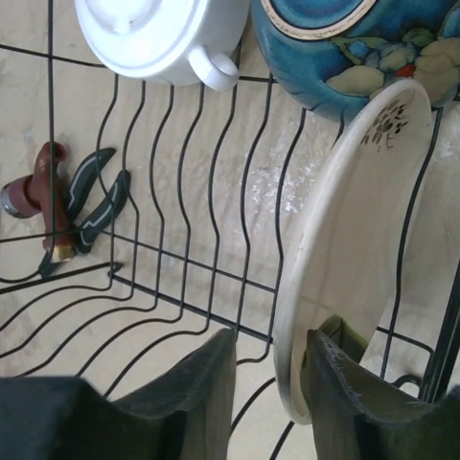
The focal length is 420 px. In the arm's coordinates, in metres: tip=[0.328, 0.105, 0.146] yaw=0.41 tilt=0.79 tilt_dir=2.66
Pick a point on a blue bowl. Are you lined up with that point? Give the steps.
Blue bowl: at (363, 38)
Spot straight below the gripper: (386, 265)
Error right in the picture ≈ 0.014 m (measured parallel to the ground, though from here the point appears left of the landing spot)
Error up in the picture ≈ 0.108 m
Picture right, in the arm's axes = (cos(yaw), sin(yaw)) = (cos(0.41), sin(0.41)) = (0.917, 0.399)
Picture up, in the arm's axes = (-sin(yaw), cos(yaw)) = (-0.399, 0.917)
Move = error right × picture right + error up × picture up = 0.014 × (0.917, 0.399) + 0.108 × (-0.399, 0.917) = (-0.030, 0.105) m
Goal = tip + move = (0.328, 0.105) + (-0.030, 0.105) = (0.298, 0.210) m
Length of the move = √((-0.030)² + 0.105²) = 0.109 m
Lined up (within 0.02 m)? 0.109 ≥ 0.02, so no
